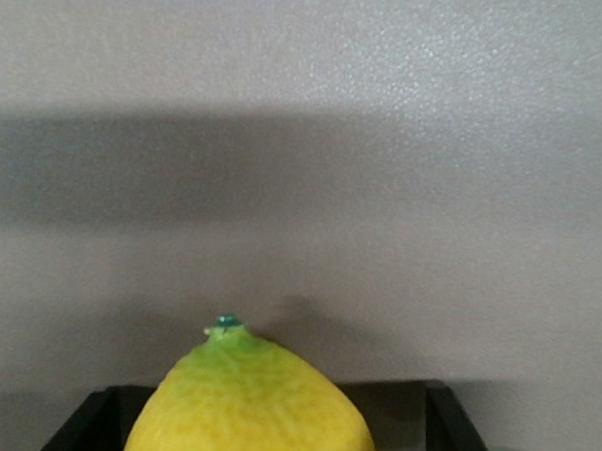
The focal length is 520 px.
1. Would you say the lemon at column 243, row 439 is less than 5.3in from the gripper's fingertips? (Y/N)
Y.
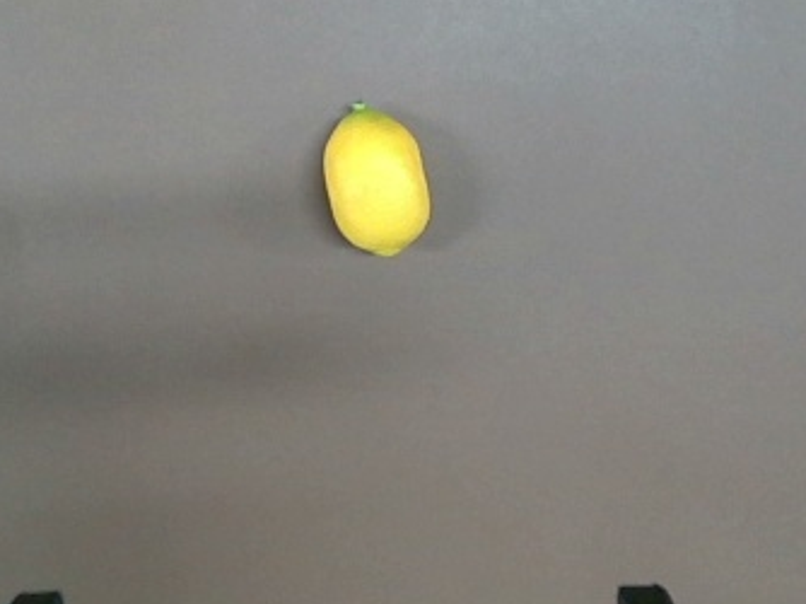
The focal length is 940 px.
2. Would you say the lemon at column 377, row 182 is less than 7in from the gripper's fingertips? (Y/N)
N.
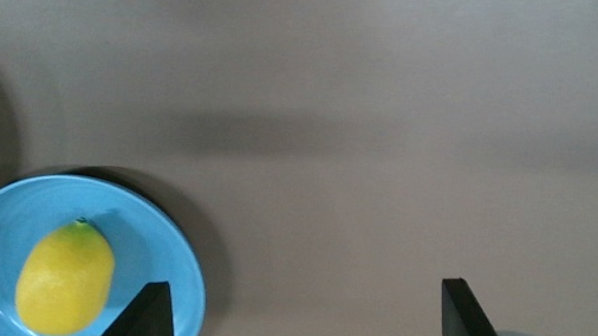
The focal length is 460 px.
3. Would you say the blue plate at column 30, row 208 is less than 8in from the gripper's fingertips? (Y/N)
N.
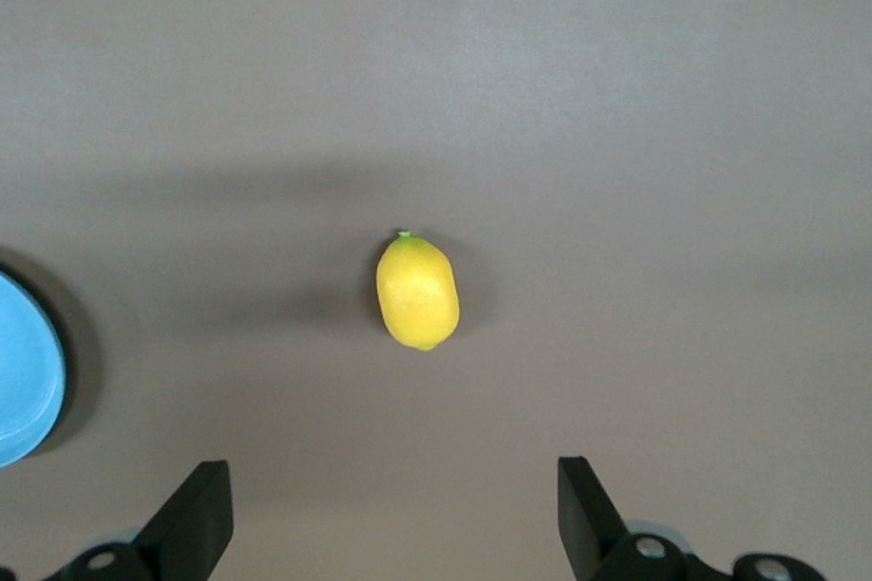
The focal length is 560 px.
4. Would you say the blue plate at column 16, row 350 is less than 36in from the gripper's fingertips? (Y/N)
Y.
